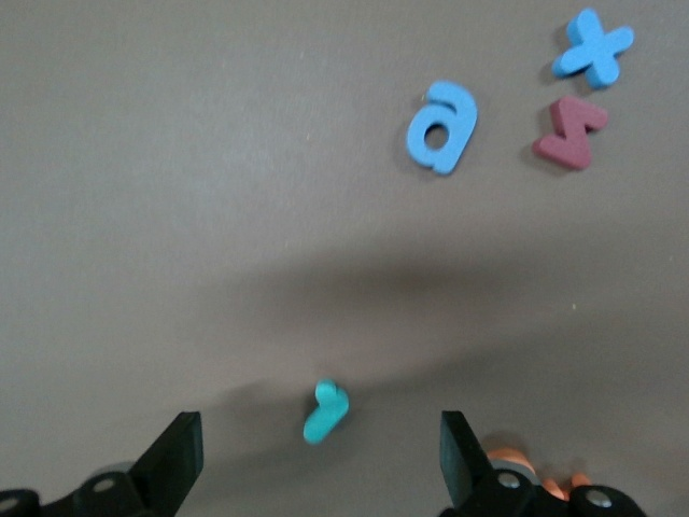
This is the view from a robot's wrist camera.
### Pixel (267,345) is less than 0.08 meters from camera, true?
no

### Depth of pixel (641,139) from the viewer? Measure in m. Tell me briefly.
Its depth is about 0.176 meters.

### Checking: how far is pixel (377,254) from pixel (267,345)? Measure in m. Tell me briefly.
Somewhere around 0.063 meters.

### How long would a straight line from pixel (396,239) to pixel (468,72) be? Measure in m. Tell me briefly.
Around 0.075 meters, point to point.

